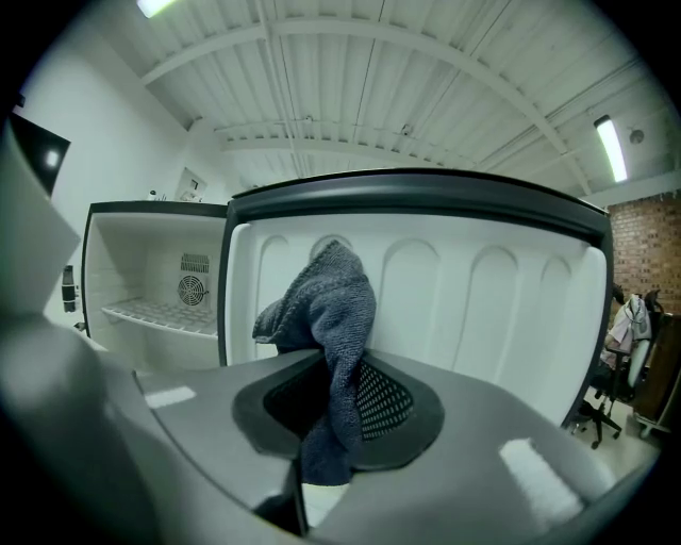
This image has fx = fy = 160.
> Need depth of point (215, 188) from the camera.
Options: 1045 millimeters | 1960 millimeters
1960 millimeters
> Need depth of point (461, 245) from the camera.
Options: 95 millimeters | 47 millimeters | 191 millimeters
95 millimeters
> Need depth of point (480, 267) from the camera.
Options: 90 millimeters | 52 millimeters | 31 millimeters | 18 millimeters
90 millimeters
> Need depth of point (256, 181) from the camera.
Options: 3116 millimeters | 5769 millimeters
3116 millimeters
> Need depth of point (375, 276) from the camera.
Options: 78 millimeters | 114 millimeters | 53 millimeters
114 millimeters
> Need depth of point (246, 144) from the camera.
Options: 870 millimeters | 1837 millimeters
1837 millimeters
